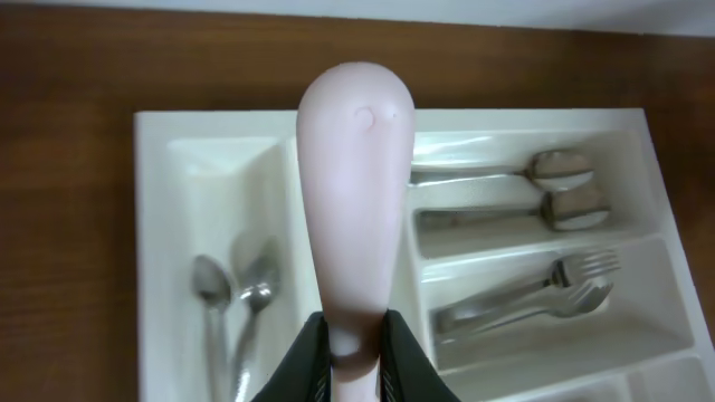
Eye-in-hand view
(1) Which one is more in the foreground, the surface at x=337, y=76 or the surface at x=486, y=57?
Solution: the surface at x=337, y=76
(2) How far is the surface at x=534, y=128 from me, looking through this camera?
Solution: 313 mm
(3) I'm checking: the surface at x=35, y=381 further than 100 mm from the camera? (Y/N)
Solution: Y
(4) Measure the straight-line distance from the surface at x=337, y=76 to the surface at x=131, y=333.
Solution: 265 mm
